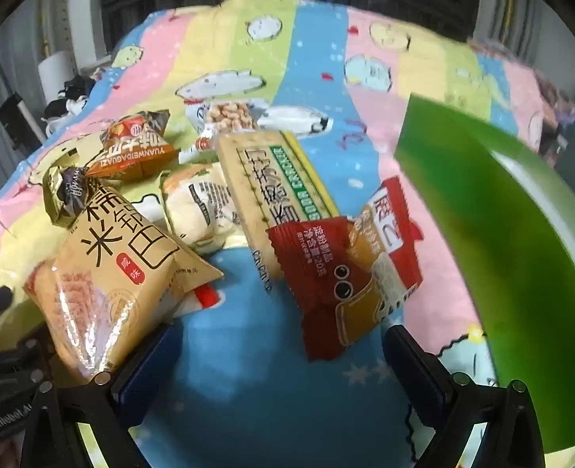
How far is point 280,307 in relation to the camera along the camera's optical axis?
11.2 cm

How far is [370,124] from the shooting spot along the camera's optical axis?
10.60 inches

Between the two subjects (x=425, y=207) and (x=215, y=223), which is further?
(x=425, y=207)

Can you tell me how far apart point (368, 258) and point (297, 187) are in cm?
5.4

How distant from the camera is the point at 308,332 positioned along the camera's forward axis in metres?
0.089

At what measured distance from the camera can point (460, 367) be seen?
0.088 metres

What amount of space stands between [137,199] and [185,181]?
0.211 ft

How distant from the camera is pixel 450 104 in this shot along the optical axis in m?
0.392

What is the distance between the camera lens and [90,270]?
73mm

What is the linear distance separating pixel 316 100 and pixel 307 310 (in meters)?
0.322

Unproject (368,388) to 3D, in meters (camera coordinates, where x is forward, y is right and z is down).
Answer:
(0.084, 0.035, 0.065)

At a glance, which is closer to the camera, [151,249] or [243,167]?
[151,249]

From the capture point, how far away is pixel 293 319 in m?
0.108

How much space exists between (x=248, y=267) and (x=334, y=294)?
5.5 centimetres

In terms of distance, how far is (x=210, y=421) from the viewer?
72 mm

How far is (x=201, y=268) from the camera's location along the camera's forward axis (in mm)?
98

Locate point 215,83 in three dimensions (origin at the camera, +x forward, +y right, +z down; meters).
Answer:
(0.368, -0.128, -0.276)

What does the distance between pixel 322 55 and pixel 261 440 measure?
571 mm

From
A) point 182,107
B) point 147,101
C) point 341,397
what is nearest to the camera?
point 341,397

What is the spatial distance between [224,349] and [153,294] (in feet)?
0.133

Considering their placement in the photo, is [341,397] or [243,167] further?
[243,167]

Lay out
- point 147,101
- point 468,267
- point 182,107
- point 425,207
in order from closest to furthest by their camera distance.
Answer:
point 468,267, point 425,207, point 182,107, point 147,101

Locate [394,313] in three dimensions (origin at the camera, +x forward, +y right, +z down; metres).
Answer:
(0.110, 0.055, 0.039)
